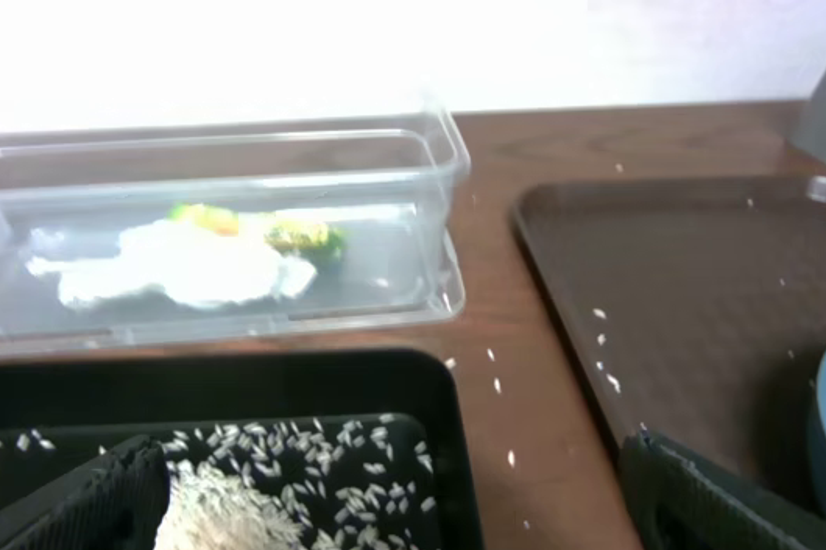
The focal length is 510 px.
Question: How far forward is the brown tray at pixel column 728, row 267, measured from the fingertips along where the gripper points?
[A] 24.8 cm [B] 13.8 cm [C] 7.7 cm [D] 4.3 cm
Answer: A

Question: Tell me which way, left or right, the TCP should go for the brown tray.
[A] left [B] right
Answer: B

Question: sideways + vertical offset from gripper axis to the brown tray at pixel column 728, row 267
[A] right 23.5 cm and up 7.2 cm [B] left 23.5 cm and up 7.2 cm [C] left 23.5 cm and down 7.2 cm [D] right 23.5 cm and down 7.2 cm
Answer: D

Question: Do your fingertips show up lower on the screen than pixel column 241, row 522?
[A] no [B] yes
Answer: A

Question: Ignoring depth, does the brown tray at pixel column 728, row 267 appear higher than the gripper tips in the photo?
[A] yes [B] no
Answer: A

